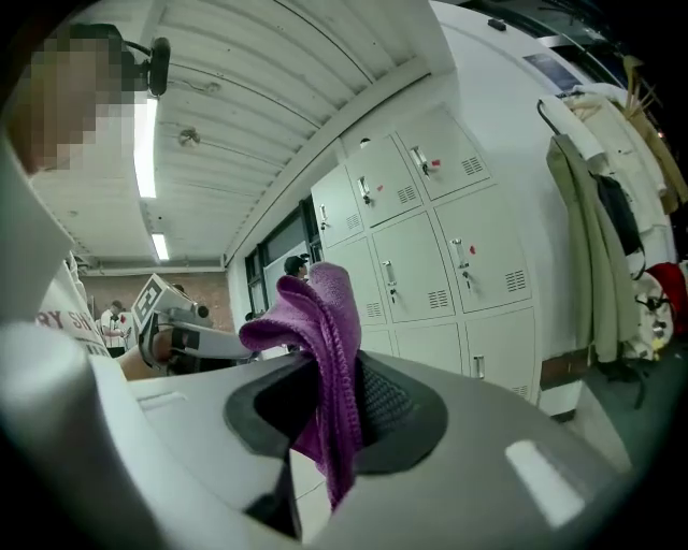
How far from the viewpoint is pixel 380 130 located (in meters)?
1.171

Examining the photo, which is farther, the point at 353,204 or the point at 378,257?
the point at 353,204

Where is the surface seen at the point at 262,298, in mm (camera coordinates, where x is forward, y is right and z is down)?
(3499, -1821, 571)

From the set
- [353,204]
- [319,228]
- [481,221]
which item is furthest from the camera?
[319,228]

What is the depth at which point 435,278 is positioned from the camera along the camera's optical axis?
594mm

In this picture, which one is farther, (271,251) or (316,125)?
(271,251)

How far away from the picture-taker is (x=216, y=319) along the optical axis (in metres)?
3.945

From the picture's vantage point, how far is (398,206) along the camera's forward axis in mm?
670

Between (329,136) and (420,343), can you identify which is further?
(329,136)

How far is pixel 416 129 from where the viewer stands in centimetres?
57.1

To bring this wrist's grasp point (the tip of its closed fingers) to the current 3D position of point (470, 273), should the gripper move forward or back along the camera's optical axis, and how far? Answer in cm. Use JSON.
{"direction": "forward", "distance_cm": 40.5}

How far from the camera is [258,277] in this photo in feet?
11.410

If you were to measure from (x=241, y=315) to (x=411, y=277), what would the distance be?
4.368 metres

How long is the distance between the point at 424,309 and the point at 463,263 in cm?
24.3

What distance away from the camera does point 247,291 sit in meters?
3.914

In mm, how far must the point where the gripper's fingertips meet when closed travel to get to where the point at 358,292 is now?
723

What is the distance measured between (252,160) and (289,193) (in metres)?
0.670

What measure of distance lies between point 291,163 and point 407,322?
224.7cm

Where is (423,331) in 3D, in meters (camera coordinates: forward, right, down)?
(0.630, 0.345, 0.248)

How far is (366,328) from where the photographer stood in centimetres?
80.1

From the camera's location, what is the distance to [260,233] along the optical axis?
3.022 m

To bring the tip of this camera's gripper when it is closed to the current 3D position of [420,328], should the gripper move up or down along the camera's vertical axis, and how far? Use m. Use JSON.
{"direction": "down", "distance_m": 0.182}

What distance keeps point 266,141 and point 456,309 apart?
7.515 feet

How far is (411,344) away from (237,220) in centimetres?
348.2

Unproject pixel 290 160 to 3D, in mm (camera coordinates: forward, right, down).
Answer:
(1849, -679, -1496)

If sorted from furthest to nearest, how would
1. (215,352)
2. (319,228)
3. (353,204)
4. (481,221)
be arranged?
(319,228), (353,204), (481,221), (215,352)

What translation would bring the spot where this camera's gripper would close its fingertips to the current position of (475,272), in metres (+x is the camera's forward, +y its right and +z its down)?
(0.392, 0.498, -0.057)
